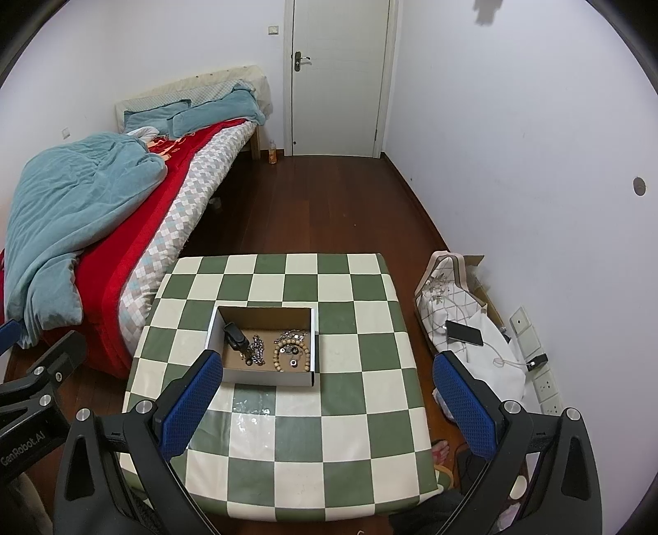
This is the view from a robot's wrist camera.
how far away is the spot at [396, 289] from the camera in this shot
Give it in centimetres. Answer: Approx. 117.4 centimetres
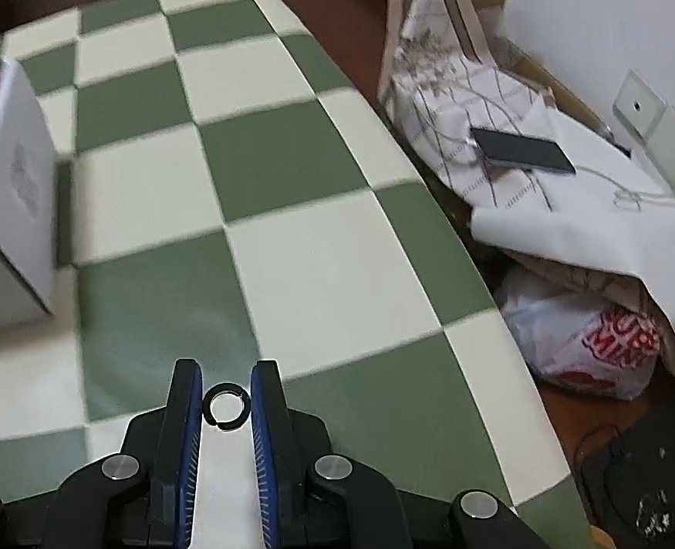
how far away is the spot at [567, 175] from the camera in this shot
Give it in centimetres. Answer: Approx. 60.4 centimetres
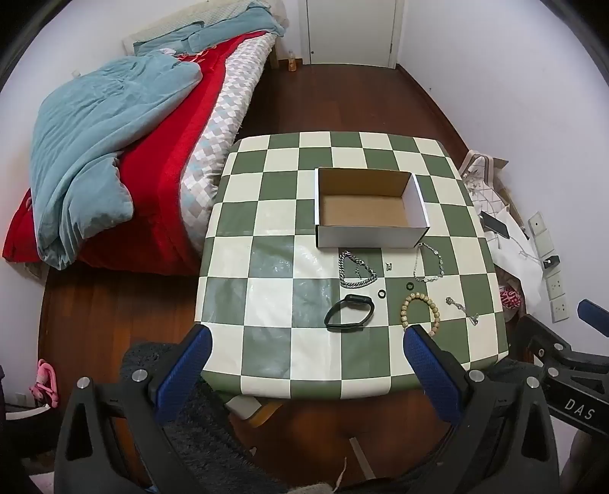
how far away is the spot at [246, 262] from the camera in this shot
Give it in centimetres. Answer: Approx. 39.6 centimetres
